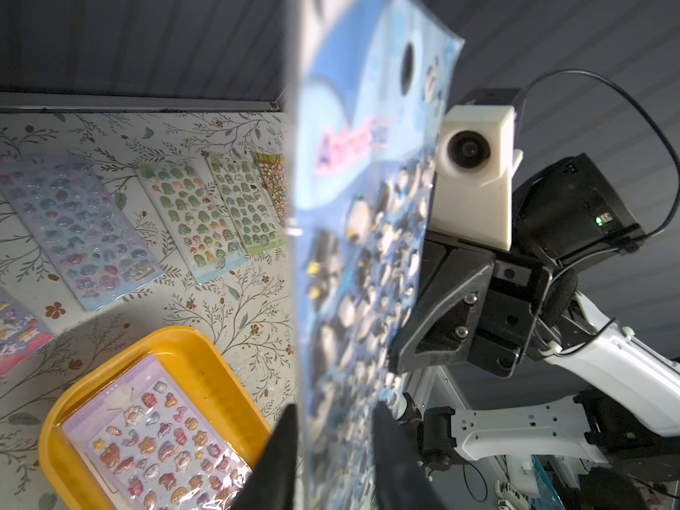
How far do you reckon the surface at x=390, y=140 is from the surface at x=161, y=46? 557 millimeters
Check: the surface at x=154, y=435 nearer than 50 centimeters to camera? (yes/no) Yes
